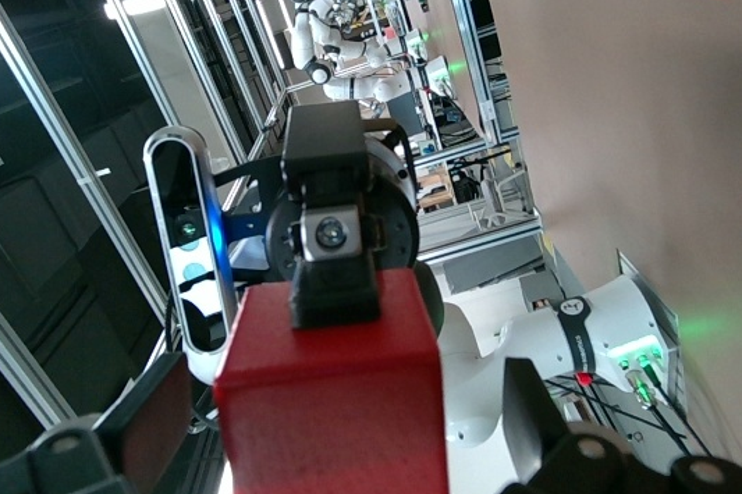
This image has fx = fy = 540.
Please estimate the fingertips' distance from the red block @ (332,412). 3.8 cm
